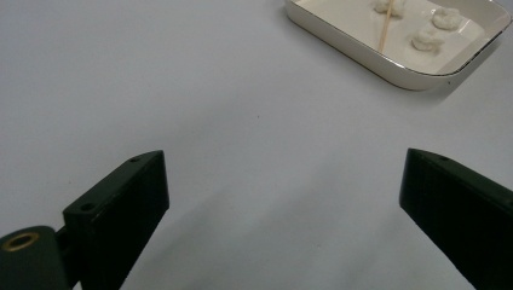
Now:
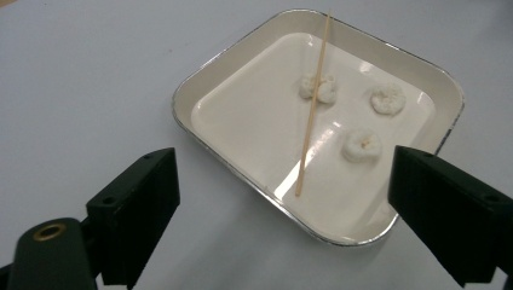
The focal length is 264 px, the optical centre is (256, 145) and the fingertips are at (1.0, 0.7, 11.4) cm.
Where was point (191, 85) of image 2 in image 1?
out of view
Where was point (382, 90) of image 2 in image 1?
[443, 10]
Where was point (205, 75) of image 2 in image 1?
out of view
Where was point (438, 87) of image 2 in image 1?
[488, 15]
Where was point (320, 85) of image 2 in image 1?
[394, 0]
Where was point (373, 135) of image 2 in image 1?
[437, 32]
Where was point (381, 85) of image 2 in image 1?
[442, 8]
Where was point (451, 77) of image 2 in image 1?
[501, 6]
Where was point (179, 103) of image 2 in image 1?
out of view
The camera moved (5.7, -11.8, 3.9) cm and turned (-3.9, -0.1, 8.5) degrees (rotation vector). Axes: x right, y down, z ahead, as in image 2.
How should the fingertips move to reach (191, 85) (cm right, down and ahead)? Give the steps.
Same point in image 1: out of view, so can't triangulate
Depth: about 18.0 cm
Right of the camera = (x - centre x) * depth / focal length = (191 - 256) * 18.0 / 264 = -4.4 cm
Down from the camera = (y - centre y) * depth / focal length = (85 - 145) * 18.0 / 264 = -4.1 cm
From the fingertips = (right, down, depth) - fingertips = (-4.4, -4.1, 18.0) - (1.0, 0.7, 11.4) = (-5.4, -4.8, 6.6) cm
Between the fingers? no
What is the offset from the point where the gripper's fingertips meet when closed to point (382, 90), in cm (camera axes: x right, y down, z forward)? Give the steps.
Same point in image 1: (443, 10)
Lens distortion: small
Without the rotation = (443, 10) rotated by (3.9, 0.1, -8.5) degrees = (427, -42)
Parallax in y = -42 - 90 = -132 px
Pixels from centre = -42 - 145 = -187 px
Depth = (focal length * move down - pixels from centre * move ahead) / parallax = (264 * (-11.8) - (-187) * 3.9) / (-132) = (-3115.2 - (-729.3)) / (-132) = -2385.9 / (-132) = 18.1 cm
Right of the camera = (x - centre x) * depth / focal length = (382 - 256) * 18.1 / 264 = 8.6 cm
Down from the camera = (y - centre y) * depth / focal length = (90 - 145) * 18.1 / 264 = -3.8 cm
From the fingertips = (right, down, depth) - fingertips = (8.6, -3.8, 18.1) - (1.0, 0.7, 11.4) = (7.6, -4.5, 6.7) cm
Between the fingers? no
